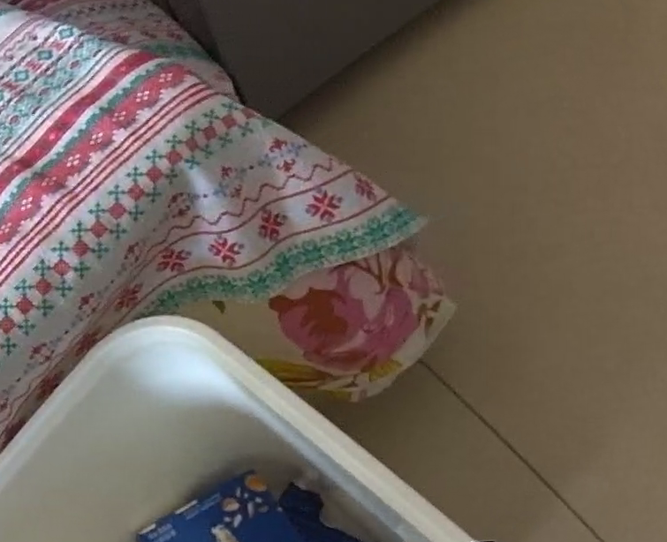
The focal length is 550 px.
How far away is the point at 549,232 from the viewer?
534 millimetres

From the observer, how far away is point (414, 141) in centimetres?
59.4

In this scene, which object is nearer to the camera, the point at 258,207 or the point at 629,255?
the point at 258,207

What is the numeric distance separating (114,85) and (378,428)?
315mm

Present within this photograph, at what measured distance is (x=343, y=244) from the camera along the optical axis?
0.30m

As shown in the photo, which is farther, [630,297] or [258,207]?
[630,297]

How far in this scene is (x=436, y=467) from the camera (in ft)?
1.45

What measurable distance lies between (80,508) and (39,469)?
0.05m

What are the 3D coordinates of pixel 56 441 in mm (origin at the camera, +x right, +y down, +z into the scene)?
(-128, 77, 255)

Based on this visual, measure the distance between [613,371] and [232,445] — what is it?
1.037 ft

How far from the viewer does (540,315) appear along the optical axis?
1.622 ft

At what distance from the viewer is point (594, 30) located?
67.2 cm

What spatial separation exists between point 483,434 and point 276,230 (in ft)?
0.85

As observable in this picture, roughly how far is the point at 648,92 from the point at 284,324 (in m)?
0.55

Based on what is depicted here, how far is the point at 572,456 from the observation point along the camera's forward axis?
0.44 m

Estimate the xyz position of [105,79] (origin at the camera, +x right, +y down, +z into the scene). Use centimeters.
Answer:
(-10.7, -9.6, 27.3)

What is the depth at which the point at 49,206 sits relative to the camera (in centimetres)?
24.5

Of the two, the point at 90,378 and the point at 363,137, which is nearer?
the point at 90,378

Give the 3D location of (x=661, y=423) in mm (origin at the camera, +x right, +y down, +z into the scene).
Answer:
(272, 113, 441)

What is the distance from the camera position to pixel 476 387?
46.8 centimetres

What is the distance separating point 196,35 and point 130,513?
370 millimetres
